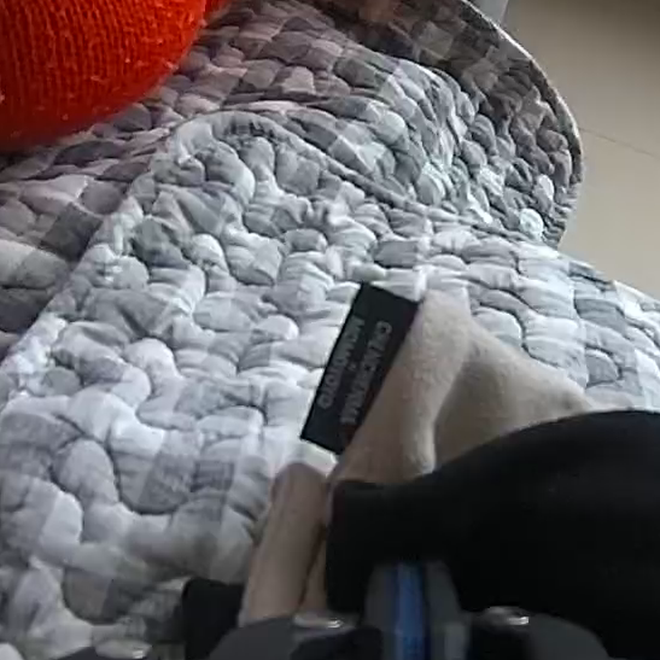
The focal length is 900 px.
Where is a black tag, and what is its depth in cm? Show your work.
Position in the image: (351, 362)
Edges: (323, 450), (390, 291)
Size in the image = √((390 − 323)² + (450 − 291)²) = 173 px
Real size ≈ 3.4 cm
Depth = focal length × real size / size in the image = 900 × 3.4 / 173 = 17.7 cm
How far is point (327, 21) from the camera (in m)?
0.416
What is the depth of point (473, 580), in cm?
15.3
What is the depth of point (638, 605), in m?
0.148
